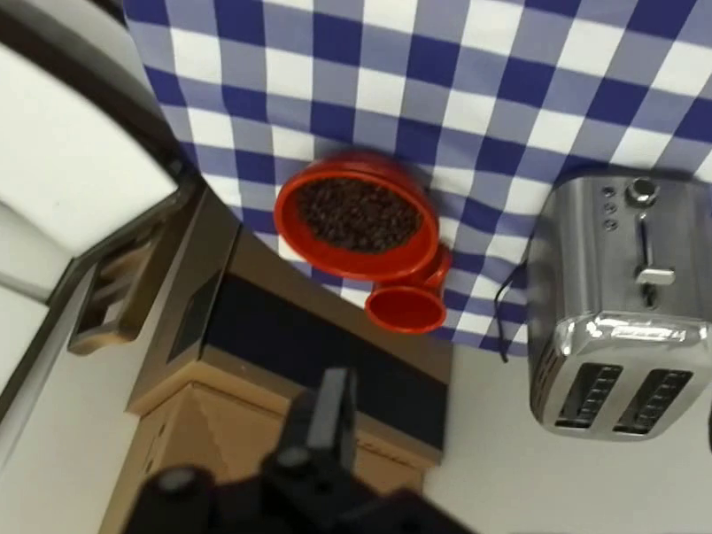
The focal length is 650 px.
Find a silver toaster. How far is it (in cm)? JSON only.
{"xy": [629, 320], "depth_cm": 53.4}
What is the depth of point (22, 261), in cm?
118.3
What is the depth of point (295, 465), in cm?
11.4
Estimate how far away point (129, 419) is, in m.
1.252
